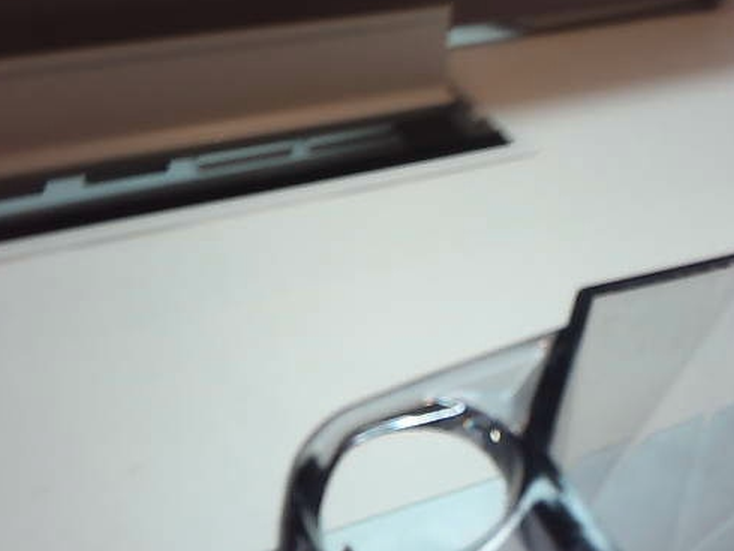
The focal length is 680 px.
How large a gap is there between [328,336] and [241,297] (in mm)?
50

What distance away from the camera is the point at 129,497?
251mm

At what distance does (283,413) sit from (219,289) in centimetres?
8.3

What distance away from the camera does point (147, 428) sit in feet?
0.897

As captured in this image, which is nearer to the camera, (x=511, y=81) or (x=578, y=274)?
(x=578, y=274)

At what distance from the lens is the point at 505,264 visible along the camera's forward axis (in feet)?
1.175

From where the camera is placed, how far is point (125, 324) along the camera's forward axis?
1.035 feet

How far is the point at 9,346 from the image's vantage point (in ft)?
0.995

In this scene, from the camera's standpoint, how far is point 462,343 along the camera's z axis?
0.315 metres

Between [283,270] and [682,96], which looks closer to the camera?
[283,270]

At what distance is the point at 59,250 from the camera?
35.2cm

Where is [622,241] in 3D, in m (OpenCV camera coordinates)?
(0.141, -0.019, 0.375)

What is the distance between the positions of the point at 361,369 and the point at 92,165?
0.225 metres

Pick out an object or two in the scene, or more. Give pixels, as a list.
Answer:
- clear handle [405,502]

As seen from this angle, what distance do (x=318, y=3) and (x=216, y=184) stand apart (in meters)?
0.154

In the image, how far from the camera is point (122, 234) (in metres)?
0.364

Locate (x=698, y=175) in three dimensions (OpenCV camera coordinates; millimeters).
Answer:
(208, -62, 428)

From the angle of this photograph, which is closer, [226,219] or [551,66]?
[226,219]
